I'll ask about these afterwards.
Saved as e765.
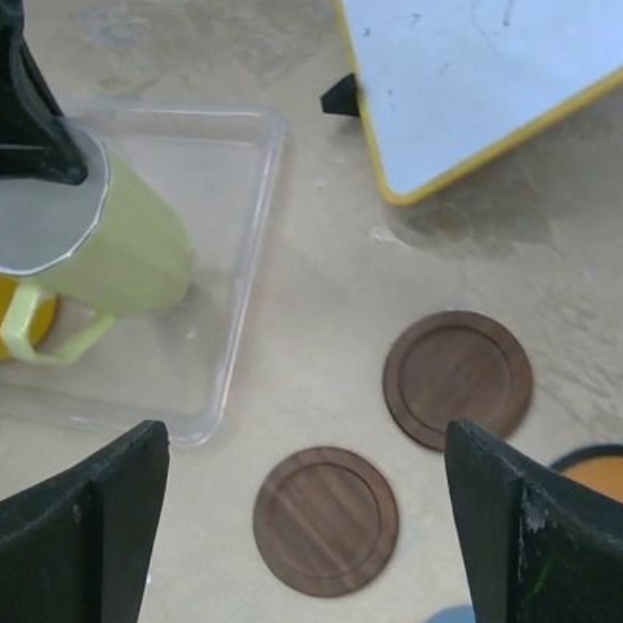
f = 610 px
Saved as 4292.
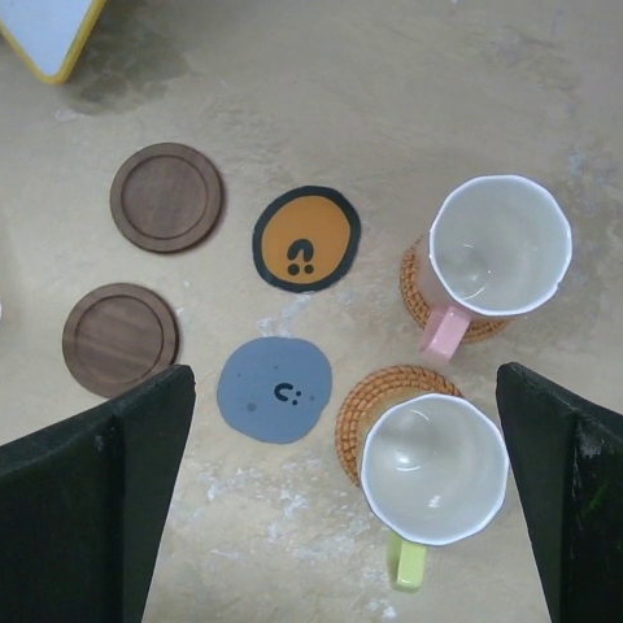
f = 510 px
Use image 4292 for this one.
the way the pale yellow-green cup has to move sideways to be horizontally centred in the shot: left.
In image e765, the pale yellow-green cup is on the left.
